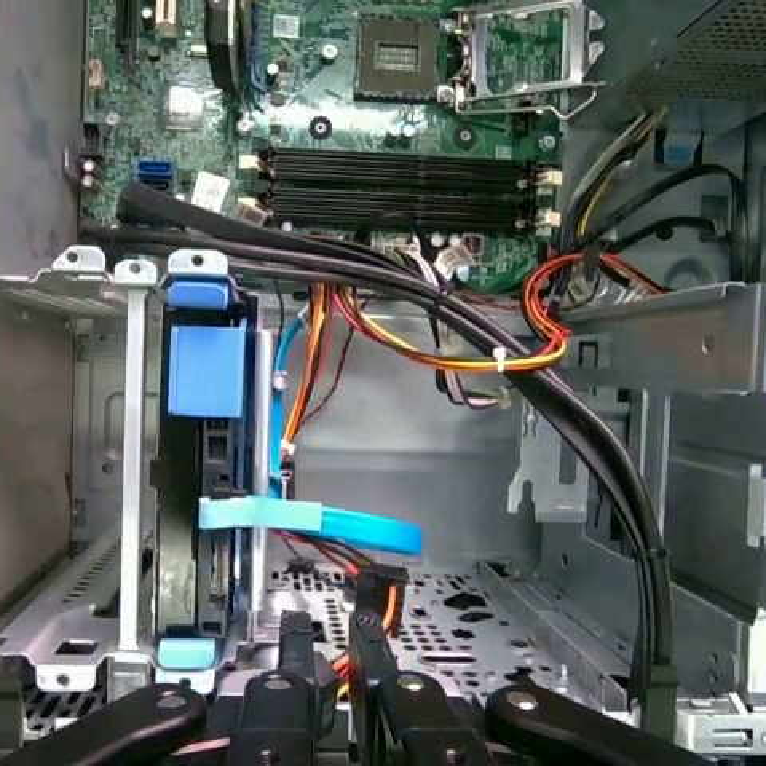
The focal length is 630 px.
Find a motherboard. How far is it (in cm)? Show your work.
Location: (296, 115)
Edges: (83, 128), (558, 150)
Size in pixels = sqrt((558 - 83)^2 + (150 - 128)^2) = 476 px
Physical size: about 24.3 cm
Distance from the camera = focal length * physical size / size in pixels = 630 * 24.3 / 476 = 32.2 cm
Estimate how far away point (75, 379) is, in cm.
33.4
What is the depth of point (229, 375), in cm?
18.4
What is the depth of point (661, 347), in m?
0.24
